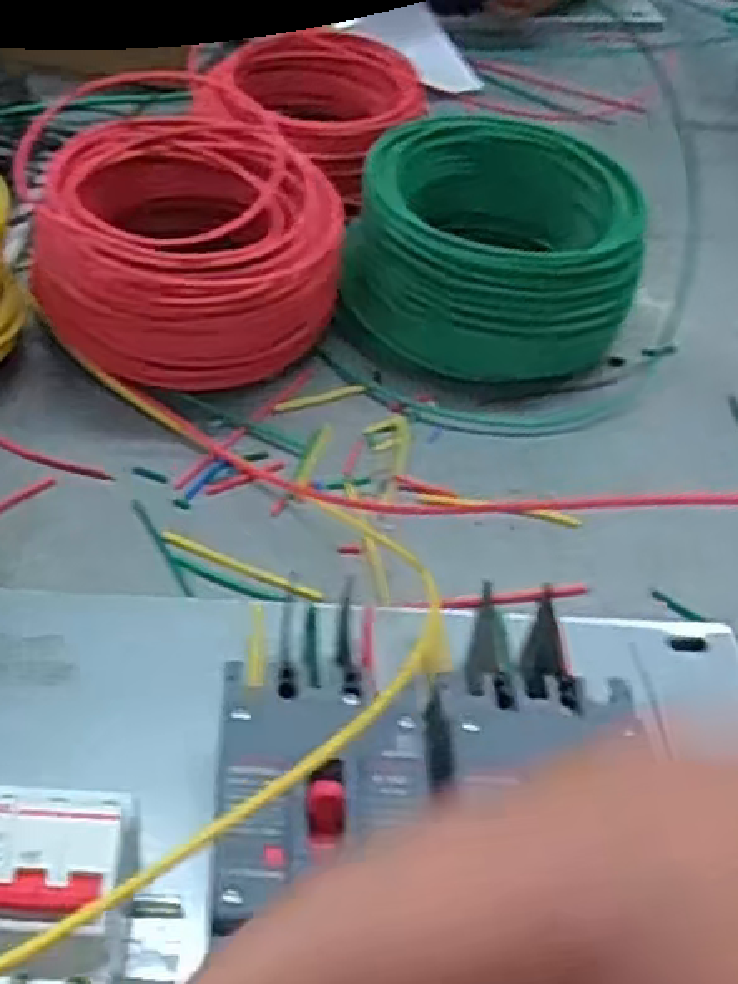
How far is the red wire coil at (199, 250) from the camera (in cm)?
64.6
